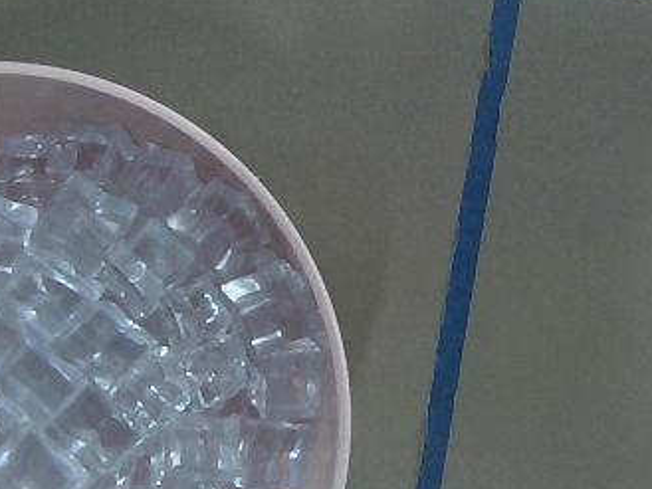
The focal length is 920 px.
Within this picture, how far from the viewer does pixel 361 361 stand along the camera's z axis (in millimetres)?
357

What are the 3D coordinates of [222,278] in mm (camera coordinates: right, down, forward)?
(-33, 11, 305)

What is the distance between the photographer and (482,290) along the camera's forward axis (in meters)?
0.350

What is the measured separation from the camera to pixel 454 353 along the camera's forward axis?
1.157ft

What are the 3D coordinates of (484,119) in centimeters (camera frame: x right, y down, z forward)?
(6.1, -4.8, 34.7)

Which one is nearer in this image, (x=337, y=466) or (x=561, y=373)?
(x=337, y=466)

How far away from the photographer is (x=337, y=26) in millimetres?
352

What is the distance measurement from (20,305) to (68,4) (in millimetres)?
125

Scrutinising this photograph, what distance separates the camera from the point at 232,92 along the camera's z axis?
358 mm

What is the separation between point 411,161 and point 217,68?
0.083 m

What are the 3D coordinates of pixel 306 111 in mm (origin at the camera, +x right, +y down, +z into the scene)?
(-8, -51, 355)

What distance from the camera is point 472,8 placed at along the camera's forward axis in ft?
1.133

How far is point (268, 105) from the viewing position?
356 millimetres

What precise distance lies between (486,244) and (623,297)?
5.7cm

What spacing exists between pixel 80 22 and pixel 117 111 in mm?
99

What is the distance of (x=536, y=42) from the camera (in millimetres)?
343

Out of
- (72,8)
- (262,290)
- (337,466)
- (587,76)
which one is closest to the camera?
(337,466)

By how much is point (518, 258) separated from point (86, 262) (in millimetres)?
156

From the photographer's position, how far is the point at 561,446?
350mm

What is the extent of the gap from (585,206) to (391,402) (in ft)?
0.349

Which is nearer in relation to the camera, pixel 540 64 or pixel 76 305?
pixel 76 305

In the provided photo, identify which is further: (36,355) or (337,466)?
(36,355)

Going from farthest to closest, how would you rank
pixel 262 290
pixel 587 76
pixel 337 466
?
pixel 587 76 > pixel 262 290 > pixel 337 466
